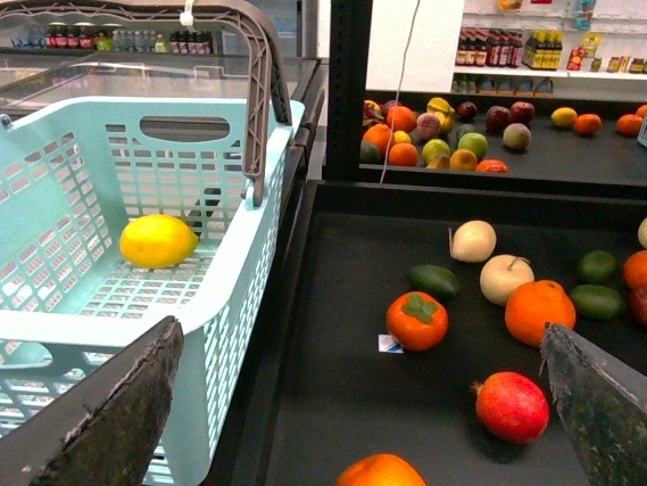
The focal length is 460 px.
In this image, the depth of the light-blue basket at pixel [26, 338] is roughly 18.6cm.
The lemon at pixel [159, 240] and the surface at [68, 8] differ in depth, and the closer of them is the surface at [68, 8].
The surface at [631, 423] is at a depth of 7.6cm.
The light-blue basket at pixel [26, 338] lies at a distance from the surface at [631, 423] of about 20.7cm.
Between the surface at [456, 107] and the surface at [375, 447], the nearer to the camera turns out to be the surface at [375, 447].
